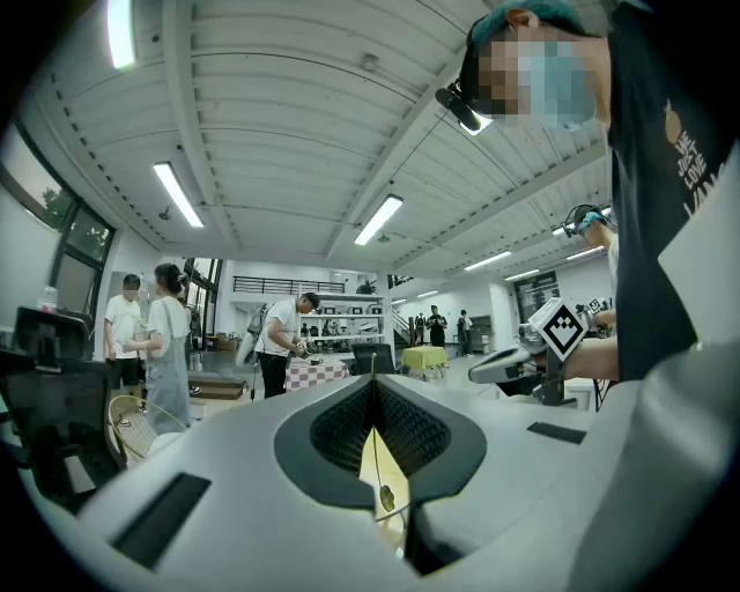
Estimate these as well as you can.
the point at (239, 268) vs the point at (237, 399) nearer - The point at (237, 399)
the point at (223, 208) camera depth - 206 cm
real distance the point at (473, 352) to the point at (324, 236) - 584 cm
